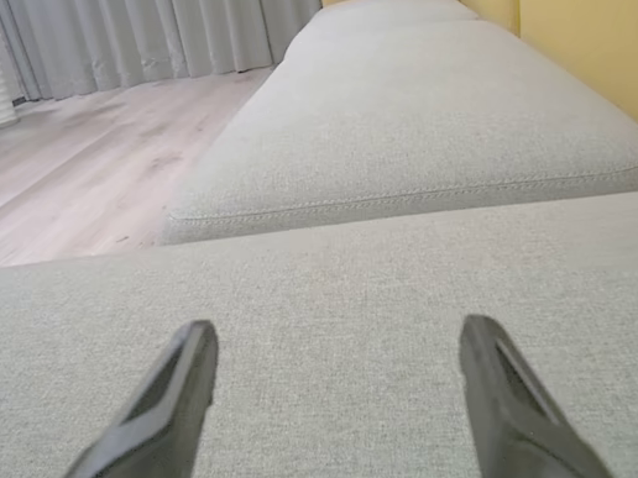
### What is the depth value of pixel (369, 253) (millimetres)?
about 387 millimetres

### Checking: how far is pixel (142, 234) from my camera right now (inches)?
about 60.8 inches

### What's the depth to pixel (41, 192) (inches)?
about 79.0 inches

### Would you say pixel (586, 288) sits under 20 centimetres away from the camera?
no

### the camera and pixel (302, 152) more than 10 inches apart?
yes

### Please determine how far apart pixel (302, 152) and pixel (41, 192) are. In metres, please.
about 1.581 metres

